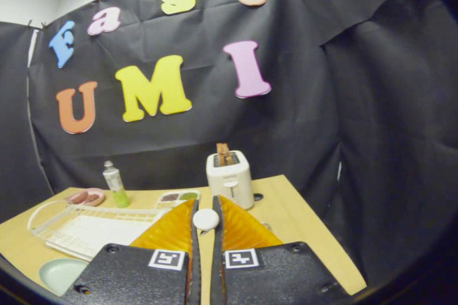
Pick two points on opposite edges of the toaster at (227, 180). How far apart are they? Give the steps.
Actual span ≈ 12.0 cm
Edge pixels: (208, 183), (250, 178)
Apparent span = √((250 - 208)² + (183 - 178)²) = 42 px
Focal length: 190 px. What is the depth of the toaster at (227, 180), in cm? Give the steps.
Distance = focal length · actual span / apparent span = 190 · 12.0 / 42 = 54.3 cm
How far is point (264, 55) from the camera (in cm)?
81.0
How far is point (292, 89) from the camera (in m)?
0.83
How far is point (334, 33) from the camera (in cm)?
59.9
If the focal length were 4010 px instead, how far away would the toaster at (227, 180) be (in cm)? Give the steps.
Distance = focal length · actual span / apparent span = 4010 · 12.0 / 42 = 1145.7 cm
